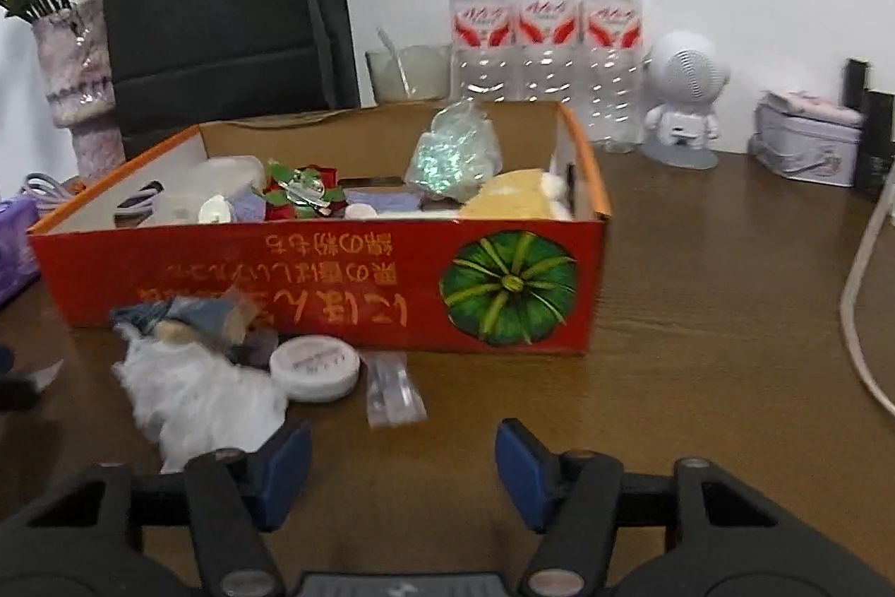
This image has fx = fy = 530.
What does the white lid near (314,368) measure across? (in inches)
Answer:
1.6
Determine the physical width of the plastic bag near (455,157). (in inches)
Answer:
2.5
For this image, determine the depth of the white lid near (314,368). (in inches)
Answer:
9.0
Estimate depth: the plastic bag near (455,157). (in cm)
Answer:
35.9
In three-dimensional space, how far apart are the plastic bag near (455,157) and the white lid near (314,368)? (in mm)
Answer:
200
